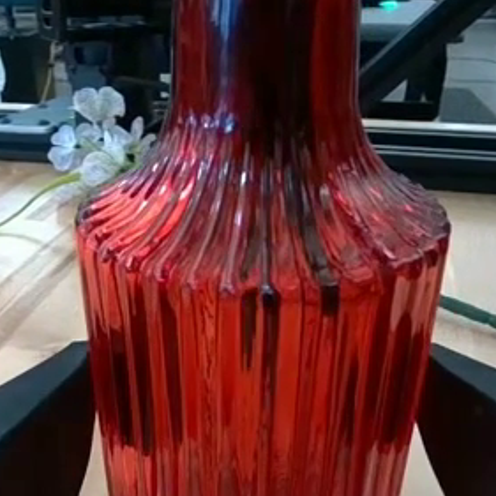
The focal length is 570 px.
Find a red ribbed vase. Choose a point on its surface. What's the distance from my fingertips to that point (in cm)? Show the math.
Where the fingertips would meet: at (257, 366), depth ≈ 11.0 cm
Red ribbed vase: at (256, 279), depth ≈ 6.9 cm
Ahead = object depth - fingertip depth = 6.9 - 11.0 = -4.1 cm
Right of the fingertips ≈ -0.4 cm
Down from the fingertips ≈ -1.7 cm
Distance = √(ahead² + right² + down²) = √((-4.1)² + (-0.4)² + (-1.7)²) = 4.5 cm
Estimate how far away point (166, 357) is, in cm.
7.6
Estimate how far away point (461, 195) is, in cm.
33.6
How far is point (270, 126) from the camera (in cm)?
7.6
